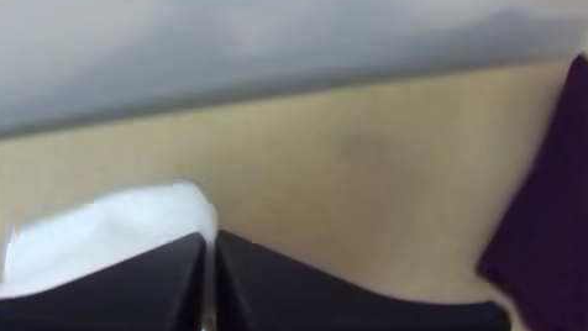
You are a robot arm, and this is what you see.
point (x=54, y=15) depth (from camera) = 22.5 cm
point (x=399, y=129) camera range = 25.8 cm
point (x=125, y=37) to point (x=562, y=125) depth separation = 3.9 cm
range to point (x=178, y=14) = 25.5 cm
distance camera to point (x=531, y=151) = 25.3 cm
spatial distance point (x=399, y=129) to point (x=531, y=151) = 9.6 cm
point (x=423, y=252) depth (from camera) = 23.3 cm
